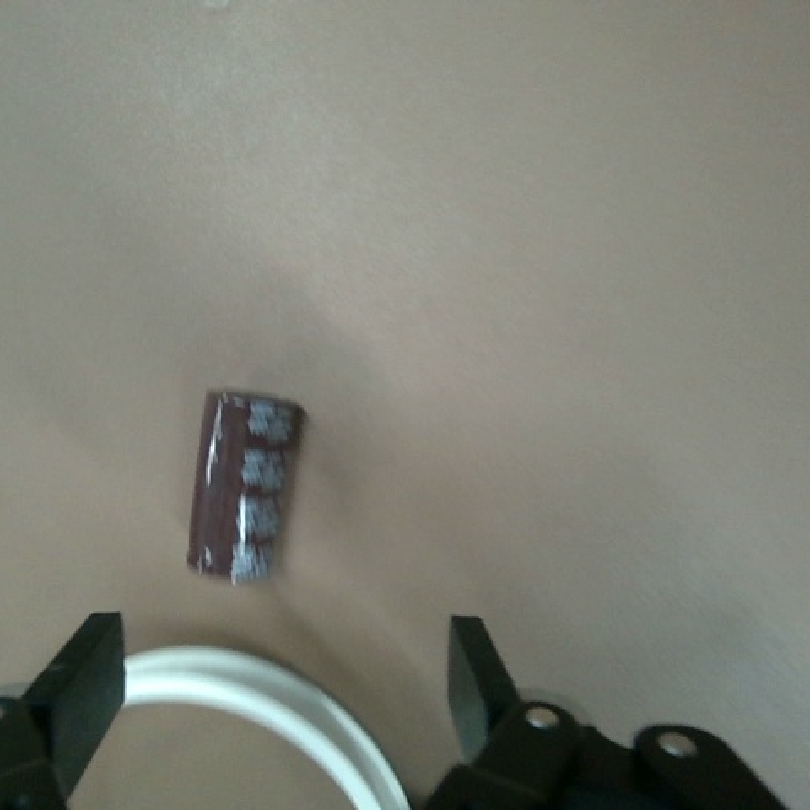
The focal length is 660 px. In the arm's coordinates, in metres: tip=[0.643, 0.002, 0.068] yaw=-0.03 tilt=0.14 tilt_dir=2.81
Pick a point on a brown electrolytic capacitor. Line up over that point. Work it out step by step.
Brown electrolytic capacitor: at (250, 431)
Where the gripper would land: (325, 575)
Offset right in the picture ≈ -0.019 m
Offset up in the picture ≈ 0.054 m
Picture right, in the arm's axes = (cos(yaw), sin(yaw)) = (cos(-0.03), sin(-0.03)) = (1.000, -0.030)
Picture up, in the arm's axes = (-sin(yaw), cos(yaw)) = (0.030, 1.000)
Move = offset right × picture right + offset up × picture up = -0.019 × (1.000, -0.030) + 0.054 × (0.030, 1.000) = (-0.017, 0.055) m
Goal = tip + move = (0.643, 0.002) + (-0.017, 0.055) = (0.626, 0.057) m
Length of the move = √((-0.017)² + 0.055²) = 0.058 m
Already lined up (within 0.02 m)? 0.058 ≥ 0.02, so no
